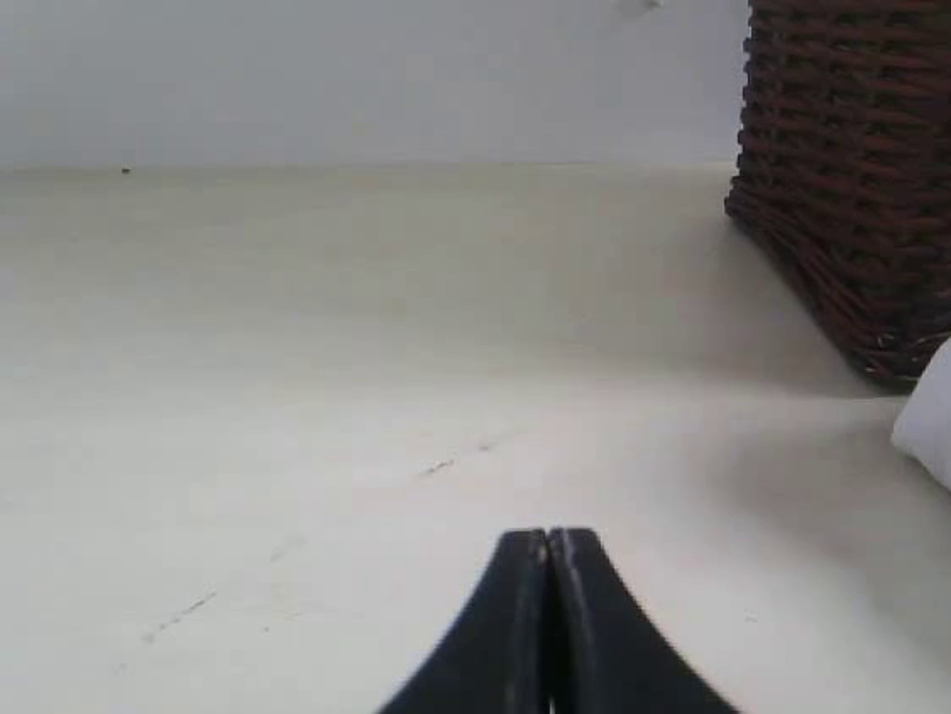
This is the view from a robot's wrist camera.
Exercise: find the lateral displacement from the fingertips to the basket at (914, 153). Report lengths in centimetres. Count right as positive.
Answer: +17.3
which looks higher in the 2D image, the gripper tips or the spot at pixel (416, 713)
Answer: the gripper tips
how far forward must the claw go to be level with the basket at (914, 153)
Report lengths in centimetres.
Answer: 30.0
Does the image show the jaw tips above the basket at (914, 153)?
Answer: no
